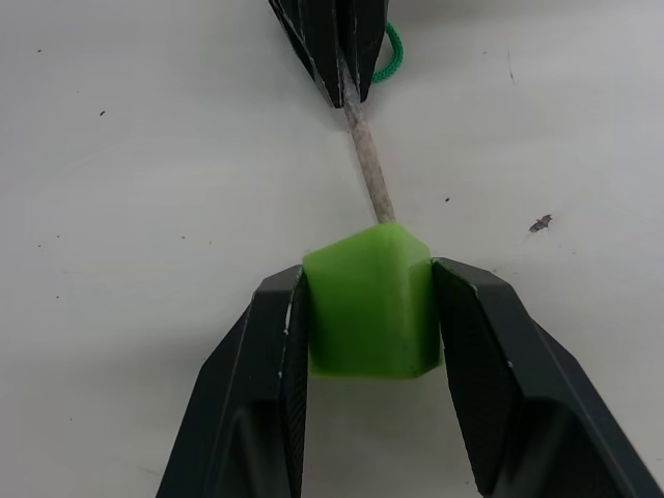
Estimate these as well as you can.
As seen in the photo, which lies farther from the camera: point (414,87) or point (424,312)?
point (414,87)
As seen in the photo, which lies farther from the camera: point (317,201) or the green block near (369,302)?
point (317,201)
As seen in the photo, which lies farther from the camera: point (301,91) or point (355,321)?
point (301,91)
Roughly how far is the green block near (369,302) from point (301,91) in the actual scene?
67 mm
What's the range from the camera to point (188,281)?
102 mm
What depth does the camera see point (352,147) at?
111 mm
